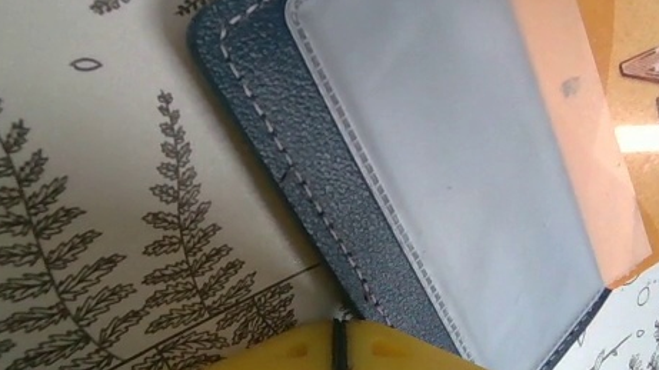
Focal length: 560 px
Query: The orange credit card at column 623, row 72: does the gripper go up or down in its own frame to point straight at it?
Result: up
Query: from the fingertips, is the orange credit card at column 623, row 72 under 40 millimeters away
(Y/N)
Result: N
